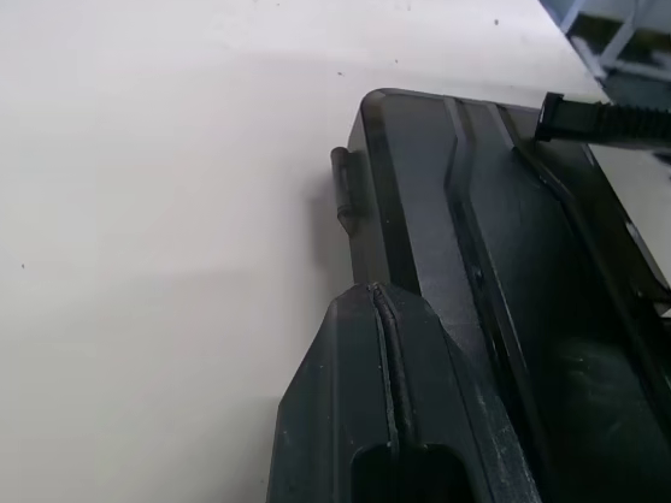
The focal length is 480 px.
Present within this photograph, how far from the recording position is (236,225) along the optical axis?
13.6 cm

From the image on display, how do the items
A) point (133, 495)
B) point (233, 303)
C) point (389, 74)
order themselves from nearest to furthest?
point (133, 495) → point (233, 303) → point (389, 74)

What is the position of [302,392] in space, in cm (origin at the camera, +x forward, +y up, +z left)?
(6.6, -2.0, 0.5)

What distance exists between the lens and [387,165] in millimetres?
125

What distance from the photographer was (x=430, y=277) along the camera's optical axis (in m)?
0.104

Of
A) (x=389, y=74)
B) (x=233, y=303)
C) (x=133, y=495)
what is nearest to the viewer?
(x=133, y=495)

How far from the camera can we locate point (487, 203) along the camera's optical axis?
12.3cm

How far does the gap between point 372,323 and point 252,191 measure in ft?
0.265

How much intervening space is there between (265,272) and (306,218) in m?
0.024

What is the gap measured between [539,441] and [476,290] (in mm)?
33

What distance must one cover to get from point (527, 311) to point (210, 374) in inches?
2.85

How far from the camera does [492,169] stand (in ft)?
0.433

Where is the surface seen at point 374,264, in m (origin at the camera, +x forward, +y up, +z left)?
(0.112, -0.003, -0.009)

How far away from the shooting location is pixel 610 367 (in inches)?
3.92

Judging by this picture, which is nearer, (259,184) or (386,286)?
(386,286)

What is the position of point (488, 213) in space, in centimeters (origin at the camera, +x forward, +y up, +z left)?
(12.1, 1.0, -3.9)

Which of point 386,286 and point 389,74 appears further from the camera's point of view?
point 389,74

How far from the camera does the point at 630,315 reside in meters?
0.110

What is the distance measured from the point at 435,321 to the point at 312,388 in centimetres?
2.4

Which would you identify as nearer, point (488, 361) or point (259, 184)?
point (488, 361)

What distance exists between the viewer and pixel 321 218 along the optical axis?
146 mm

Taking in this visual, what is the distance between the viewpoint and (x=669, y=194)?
19.8cm

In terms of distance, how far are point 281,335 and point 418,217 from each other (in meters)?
0.045
